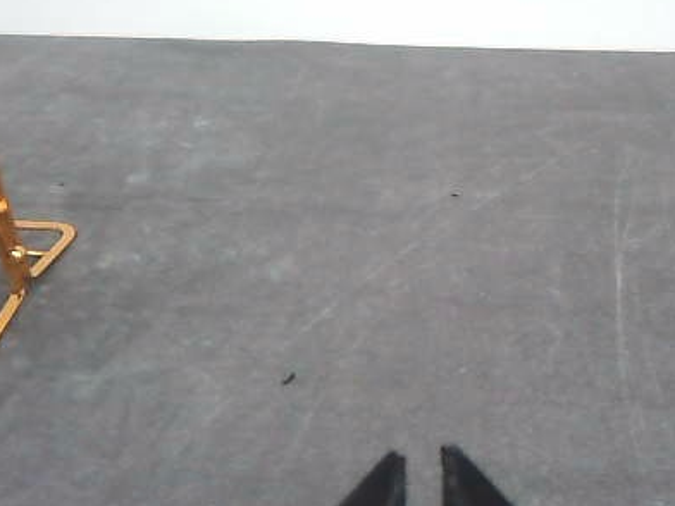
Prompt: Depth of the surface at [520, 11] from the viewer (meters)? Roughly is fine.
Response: 0.66 meters

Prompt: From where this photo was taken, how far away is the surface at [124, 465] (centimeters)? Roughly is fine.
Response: 28 centimeters

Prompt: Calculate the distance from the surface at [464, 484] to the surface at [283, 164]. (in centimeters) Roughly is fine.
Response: 39 centimeters

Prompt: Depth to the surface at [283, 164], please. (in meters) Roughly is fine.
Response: 0.49 meters

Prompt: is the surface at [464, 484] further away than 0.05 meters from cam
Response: yep

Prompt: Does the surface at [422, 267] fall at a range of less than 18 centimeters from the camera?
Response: nope

